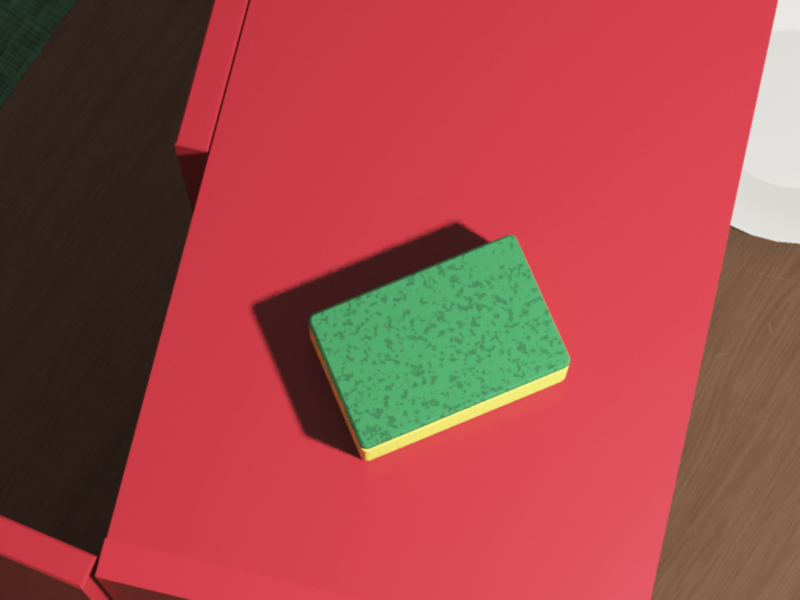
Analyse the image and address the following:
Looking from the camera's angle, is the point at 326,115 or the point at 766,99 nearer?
the point at 326,115

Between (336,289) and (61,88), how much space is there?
2.406 feet

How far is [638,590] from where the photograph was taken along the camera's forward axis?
982 millimetres

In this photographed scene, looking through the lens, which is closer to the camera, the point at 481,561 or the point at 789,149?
the point at 481,561

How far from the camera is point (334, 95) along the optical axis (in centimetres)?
103.0

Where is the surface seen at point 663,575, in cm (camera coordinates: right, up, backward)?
(16.9, -17.7, -162.5)

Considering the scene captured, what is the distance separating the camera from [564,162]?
1024 millimetres

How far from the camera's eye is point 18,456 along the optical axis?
5.384 feet

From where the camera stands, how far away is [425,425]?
97.0 centimetres

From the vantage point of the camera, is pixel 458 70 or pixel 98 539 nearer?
pixel 458 70

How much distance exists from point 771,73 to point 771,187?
3.16 inches

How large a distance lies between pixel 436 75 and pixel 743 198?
0.676 metres

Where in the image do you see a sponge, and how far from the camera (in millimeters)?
(438, 347), 974 millimeters

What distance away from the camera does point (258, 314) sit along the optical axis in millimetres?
1008

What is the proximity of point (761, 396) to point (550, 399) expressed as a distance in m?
0.678

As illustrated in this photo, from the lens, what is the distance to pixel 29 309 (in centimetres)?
166.5

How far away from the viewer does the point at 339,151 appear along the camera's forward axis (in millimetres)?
1024

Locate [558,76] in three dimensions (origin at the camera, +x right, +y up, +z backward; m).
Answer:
(0.065, 0.091, -1.032)
